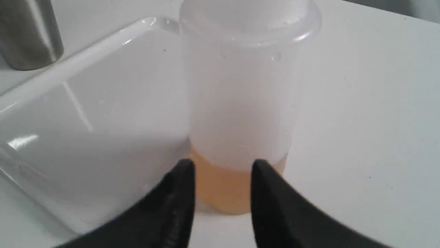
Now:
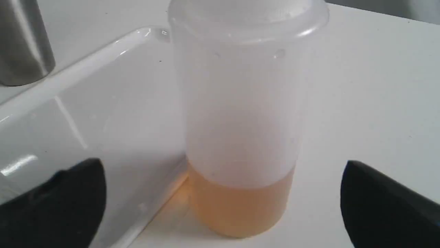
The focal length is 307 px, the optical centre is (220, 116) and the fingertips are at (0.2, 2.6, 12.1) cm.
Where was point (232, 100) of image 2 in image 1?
[233, 95]
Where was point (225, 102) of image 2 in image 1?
[227, 96]
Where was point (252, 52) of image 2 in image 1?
[253, 54]
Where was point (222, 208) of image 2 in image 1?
[221, 188]
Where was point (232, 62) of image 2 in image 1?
[235, 62]
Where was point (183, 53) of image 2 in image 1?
[191, 52]
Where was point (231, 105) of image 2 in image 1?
[232, 99]
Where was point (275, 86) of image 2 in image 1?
[271, 84]
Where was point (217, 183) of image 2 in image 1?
[217, 165]
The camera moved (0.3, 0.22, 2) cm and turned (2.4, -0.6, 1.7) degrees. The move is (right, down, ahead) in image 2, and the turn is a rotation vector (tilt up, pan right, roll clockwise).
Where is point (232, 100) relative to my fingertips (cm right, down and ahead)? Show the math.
Same point in image 1: (233, 95)
Lens distortion: small
Without the rotation = (233, 95) rotated by (-2.4, 0.6, -1.7) degrees = (236, 107)
Shift in y = 107 − 100 = 7 px, too small to triangulate
Depth ≈ 13.2 cm
Right of the camera = (x − centre x) × depth ÷ focal length = (232 − 220) × 13.2 ÷ 307 = 0.5 cm
Down from the camera = (y − centre y) × depth ÷ focal length = (100 − 116) × 13.2 ÷ 307 = -0.7 cm
From the fingertips = (right, down, depth) − fingertips = (0.5, -0.7, 13.2) − (0.2, 2.6, 12.1) = (0.3, -3.3, 1.1) cm
Is that point where the fingertips would close? no
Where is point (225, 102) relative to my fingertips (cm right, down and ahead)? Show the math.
Same point in image 1: (227, 96)
Lens distortion: small
Without the rotation = (227, 96) rotated by (-2.4, 0.6, -1.7) degrees = (230, 109)
Shift in y = 109 − 102 = 7 px, too small to triangulate
Depth ≈ 13.4 cm
Right of the camera = (x − centre x) × depth ÷ focal length = (225 − 220) × 13.4 ÷ 307 = 0.2 cm
Down from the camera = (y − centre y) × depth ÷ focal length = (102 − 116) × 13.4 ÷ 307 = -0.6 cm
From the fingertips = (right, down, depth) − fingertips = (0.2, -0.6, 13.4) − (0.2, 2.6, 12.1) = (0.0, -3.2, 1.3) cm
Is that point where the fingertips would close? no
